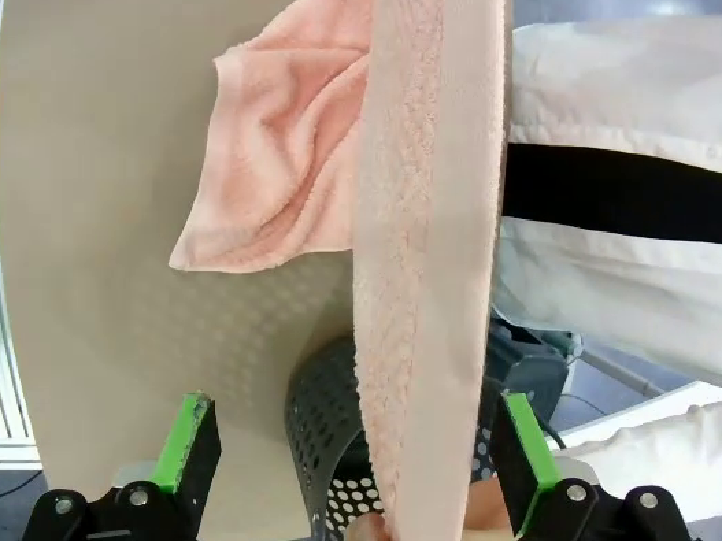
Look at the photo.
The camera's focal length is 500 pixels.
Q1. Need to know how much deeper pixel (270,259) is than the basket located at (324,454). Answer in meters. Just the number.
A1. 0.104

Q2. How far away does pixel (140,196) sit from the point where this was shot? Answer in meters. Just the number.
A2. 0.458

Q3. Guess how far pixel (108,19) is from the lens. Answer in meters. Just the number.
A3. 0.401

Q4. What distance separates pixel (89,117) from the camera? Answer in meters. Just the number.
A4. 0.420

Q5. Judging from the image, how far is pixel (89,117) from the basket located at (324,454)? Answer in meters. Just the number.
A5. 0.389

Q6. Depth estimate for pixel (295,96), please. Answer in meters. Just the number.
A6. 0.463

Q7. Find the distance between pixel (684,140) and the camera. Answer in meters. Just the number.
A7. 0.394

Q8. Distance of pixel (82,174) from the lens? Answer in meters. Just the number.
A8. 0.431

